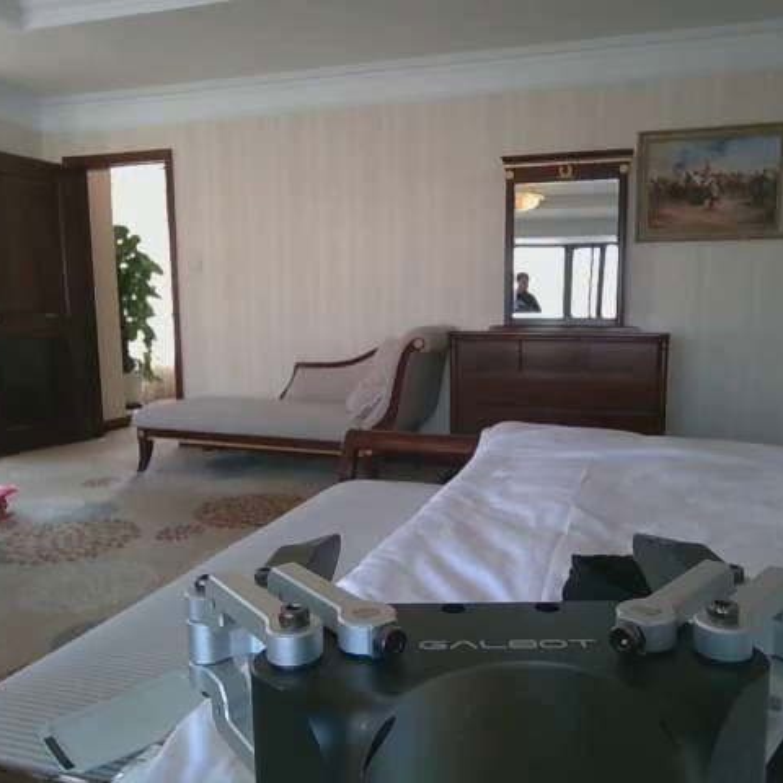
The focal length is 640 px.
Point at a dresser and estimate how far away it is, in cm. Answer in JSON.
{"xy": [545, 376], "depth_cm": 341.4}
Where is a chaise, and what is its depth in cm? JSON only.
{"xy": [379, 390], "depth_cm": 355.5}
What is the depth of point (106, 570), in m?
2.424
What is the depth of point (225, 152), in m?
4.289
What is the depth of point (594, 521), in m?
1.079
